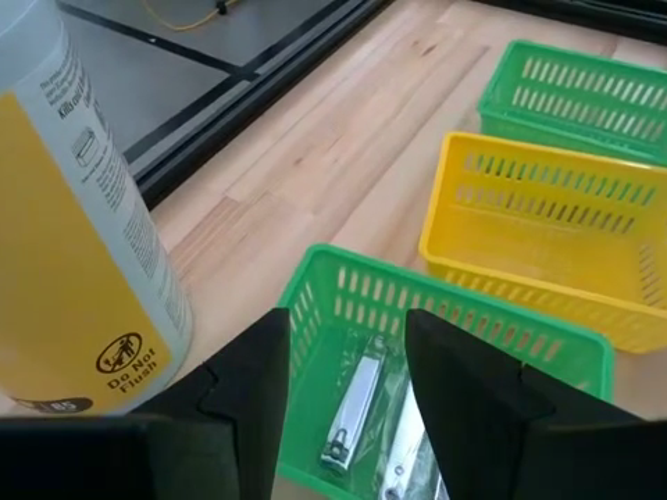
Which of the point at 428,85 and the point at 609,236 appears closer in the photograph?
the point at 609,236

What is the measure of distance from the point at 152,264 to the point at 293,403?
0.107 metres

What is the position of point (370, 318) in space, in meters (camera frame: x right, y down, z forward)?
(0.021, 0.040, 0.264)

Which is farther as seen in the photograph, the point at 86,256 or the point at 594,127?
the point at 594,127

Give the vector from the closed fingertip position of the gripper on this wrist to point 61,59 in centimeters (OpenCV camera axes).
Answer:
(-8.6, -7.7, 2.0)

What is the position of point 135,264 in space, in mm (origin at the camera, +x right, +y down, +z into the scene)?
(-84, 6, 187)

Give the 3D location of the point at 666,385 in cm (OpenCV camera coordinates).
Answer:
(18.6, 7.6, 25.9)

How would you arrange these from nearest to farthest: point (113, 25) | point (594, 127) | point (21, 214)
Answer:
1. point (21, 214)
2. point (594, 127)
3. point (113, 25)

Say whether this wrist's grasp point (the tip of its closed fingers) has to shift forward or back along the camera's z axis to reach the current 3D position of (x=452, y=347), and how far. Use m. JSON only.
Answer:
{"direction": "back", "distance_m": 0.027}

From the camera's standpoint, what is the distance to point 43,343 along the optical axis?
167mm

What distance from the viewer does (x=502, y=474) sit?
0.213 ft

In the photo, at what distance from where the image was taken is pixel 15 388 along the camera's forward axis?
0.607 ft

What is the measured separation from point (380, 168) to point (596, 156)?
0.487 feet

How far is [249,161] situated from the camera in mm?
369

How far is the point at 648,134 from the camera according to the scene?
378 mm

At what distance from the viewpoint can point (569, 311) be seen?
24.8 cm

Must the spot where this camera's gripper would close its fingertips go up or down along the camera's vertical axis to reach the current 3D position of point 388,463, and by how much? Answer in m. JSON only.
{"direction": "down", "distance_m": 0.086}

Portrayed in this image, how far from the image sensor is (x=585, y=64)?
14.58 inches

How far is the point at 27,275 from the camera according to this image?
143mm

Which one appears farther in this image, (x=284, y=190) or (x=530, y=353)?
(x=284, y=190)

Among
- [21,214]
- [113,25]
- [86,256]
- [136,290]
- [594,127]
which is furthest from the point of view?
[113,25]

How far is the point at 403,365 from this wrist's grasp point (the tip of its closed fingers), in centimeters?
15.8

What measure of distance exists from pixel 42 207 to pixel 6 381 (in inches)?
3.69

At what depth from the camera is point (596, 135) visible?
1.286 ft

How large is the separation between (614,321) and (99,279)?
0.250m

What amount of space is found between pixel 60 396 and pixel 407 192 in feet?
0.859

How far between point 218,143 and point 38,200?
25.2cm
